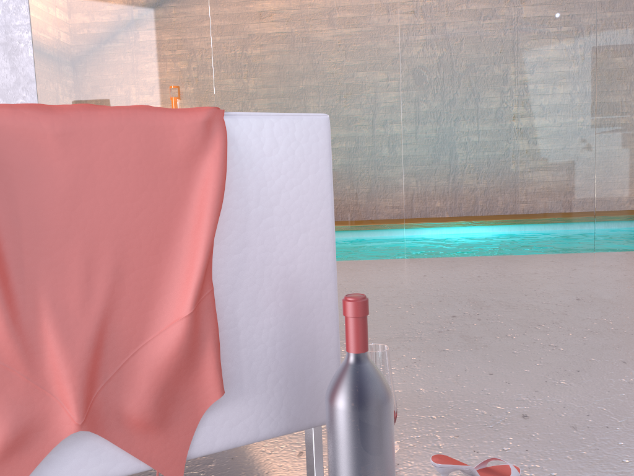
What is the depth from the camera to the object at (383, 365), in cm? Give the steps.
Opposite edges: (378, 343), (395, 452)
Physical size across the line of sight ≈ 24.8 cm
Size in pixels = √((395 − 378)² + (452 − 343)²) = 110 px
Focal length ≈ 550 px
Depth = focal length × physical size ÷ size in pixels = 550 × 24.8 ÷ 110 = 124.0 cm
